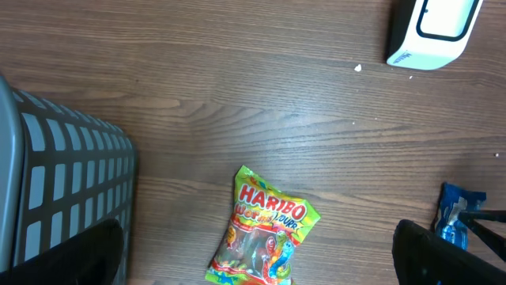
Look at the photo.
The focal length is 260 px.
* **left or right from the jaws to the packet at (274,218):** Right
* **the packet at (274,218) offset from the fingertips along pointing direction:** 218 mm
